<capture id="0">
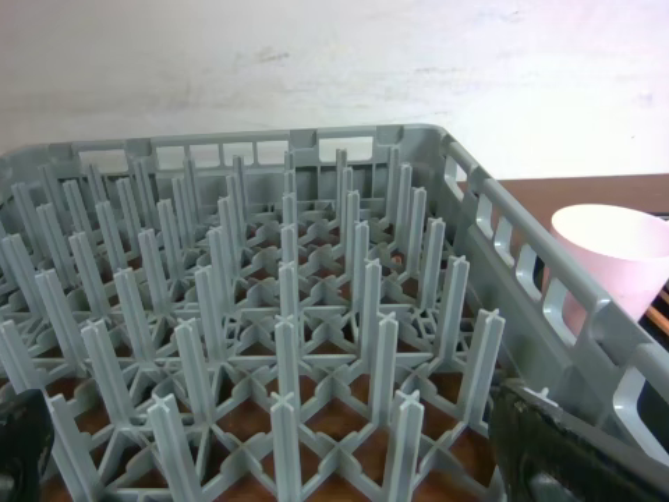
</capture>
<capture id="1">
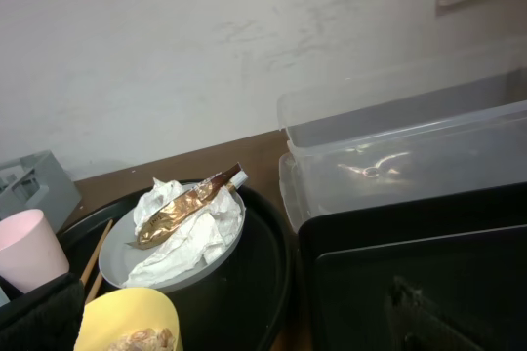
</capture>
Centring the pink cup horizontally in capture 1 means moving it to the right.
